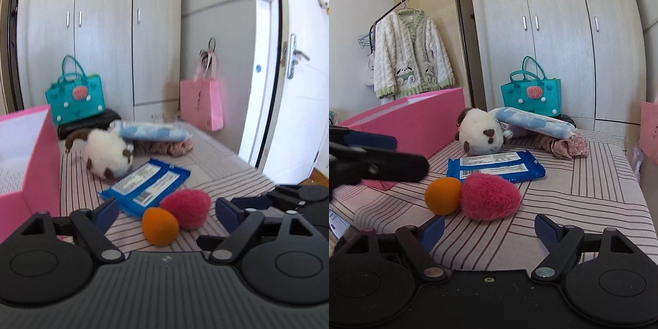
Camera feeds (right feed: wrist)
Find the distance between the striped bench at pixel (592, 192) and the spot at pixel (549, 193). Close to 5.9 centimeters.
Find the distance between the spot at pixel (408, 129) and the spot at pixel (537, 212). Close to 23.8 centimeters.
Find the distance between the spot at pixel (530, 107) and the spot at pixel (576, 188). Close to 82.4 centimeters.
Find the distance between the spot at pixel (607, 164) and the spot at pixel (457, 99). Close to 34.3 centimeters.
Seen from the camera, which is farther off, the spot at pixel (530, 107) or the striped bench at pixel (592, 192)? That's the spot at pixel (530, 107).
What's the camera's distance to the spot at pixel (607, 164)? Approximately 27.0 centimeters.
